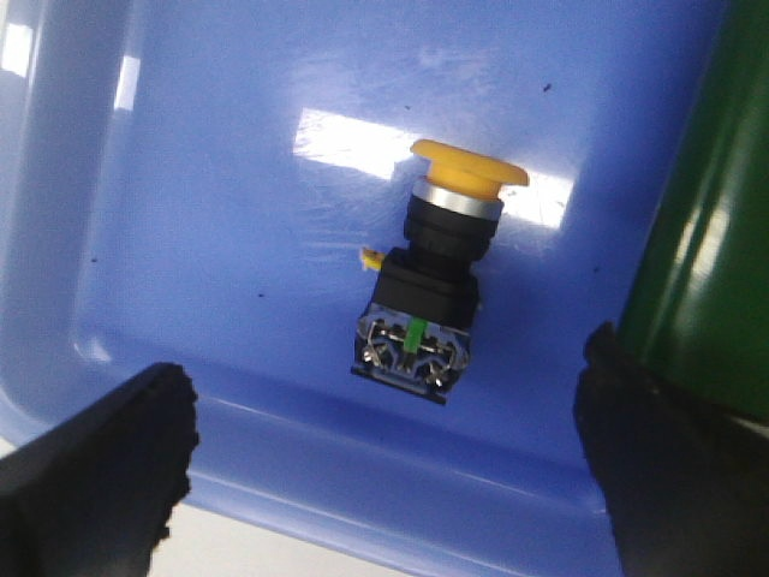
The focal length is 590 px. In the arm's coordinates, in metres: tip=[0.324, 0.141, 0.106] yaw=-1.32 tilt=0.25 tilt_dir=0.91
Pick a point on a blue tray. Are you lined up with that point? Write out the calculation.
Blue tray: pixel (204, 155)
Spot straight below the gripper: (413, 333)
Offset right in the picture ≈ -0.079 m
Offset up in the picture ≈ 0.052 m
Picture right, in the arm's axes = (cos(yaw), sin(yaw)) = (cos(-1.32), sin(-1.32)) = (0.248, -0.969)
Picture up, in the arm's axes = (-sin(yaw), cos(yaw)) = (0.969, 0.248)
Move = offset right × picture right + offset up × picture up = -0.079 × (0.248, -0.969) + 0.052 × (0.969, 0.248) = (0.031, 0.089) m
Target = tip + move = (0.324, 0.141) + (0.031, 0.089) = (0.355, 0.230) m
Length of the move = √(0.031² + 0.089²) = 0.094 m
Lined up (within 0.02 m)? 0.094 ≥ 0.02, so no
